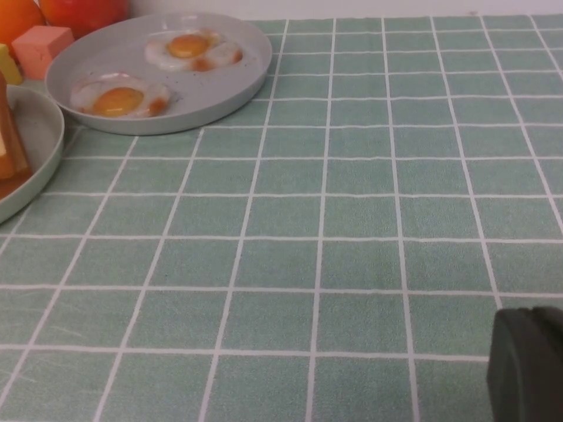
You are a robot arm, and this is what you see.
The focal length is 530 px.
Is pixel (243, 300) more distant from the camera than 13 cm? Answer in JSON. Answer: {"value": true}
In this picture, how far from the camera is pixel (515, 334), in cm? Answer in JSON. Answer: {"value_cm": 9.4}
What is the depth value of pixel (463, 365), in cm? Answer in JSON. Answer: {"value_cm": 25.1}
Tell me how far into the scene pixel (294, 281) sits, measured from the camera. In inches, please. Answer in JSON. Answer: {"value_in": 11.9}
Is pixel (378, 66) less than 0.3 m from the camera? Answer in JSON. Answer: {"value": false}
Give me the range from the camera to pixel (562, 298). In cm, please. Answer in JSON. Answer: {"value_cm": 27.2}
